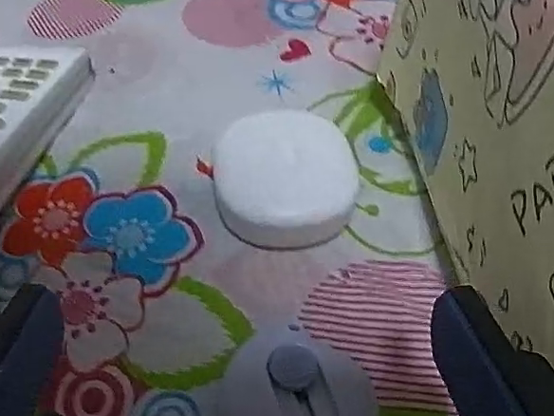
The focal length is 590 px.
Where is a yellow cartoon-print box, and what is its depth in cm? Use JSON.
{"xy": [553, 9], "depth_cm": 10.3}
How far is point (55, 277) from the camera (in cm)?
17.1
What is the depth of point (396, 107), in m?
0.21
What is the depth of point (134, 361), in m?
0.15
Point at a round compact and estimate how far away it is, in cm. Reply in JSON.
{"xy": [285, 168], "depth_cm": 18.3}
